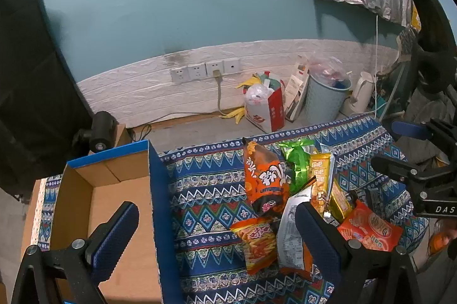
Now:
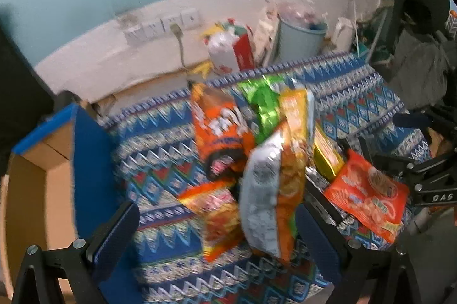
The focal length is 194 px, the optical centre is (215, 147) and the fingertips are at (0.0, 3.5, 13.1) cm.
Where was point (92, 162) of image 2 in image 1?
[160, 191]
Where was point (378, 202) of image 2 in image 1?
[375, 239]
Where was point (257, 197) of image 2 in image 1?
[291, 229]
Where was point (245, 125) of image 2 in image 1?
[284, 177]
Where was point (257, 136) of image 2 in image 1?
[289, 185]
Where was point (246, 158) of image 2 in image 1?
[284, 202]
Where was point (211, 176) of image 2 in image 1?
[259, 214]
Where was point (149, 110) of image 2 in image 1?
[204, 154]
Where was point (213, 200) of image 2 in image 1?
[258, 230]
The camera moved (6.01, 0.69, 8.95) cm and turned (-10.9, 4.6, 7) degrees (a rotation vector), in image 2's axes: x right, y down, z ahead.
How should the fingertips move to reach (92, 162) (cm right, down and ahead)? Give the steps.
Match in image 1: (160, 191)
Lens distortion: too large to triangulate
Depth by eye: about 23.8 cm
Right of the camera: about -17.9 cm
Down from the camera: about 2.1 cm
From the fingertips = (right, down, depth) - fingertips = (-17.9, 2.1, 23.8) - (0.0, 3.5, 13.1) = (-17.9, -1.4, 10.7) cm
Is that point where the fingertips would close? no
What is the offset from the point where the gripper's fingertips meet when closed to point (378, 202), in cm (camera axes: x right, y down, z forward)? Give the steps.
Match in image 1: (375, 239)
Lens distortion: too large to triangulate
Depth by eye: about 19.1 cm
Right of the camera: about 22.7 cm
Down from the camera: about 7.7 cm
From the fingertips = (right, down, depth) - fingertips = (22.7, 7.7, 19.1) - (0.0, 3.5, 13.1) = (22.7, 4.2, 6.0) cm
Is that point where the fingertips would close? no
